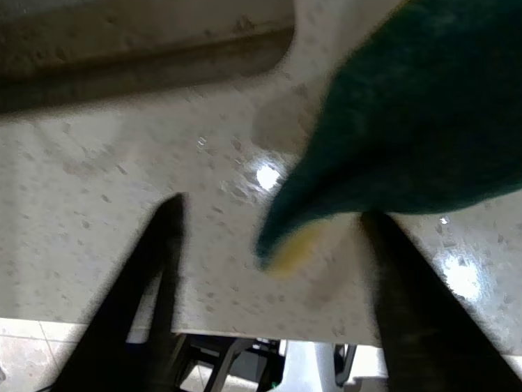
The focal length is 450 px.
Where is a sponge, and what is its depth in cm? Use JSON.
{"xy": [510, 139], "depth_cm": 12.6}
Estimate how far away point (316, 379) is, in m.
0.961
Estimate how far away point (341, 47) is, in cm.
13.2
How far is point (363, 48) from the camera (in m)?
0.128
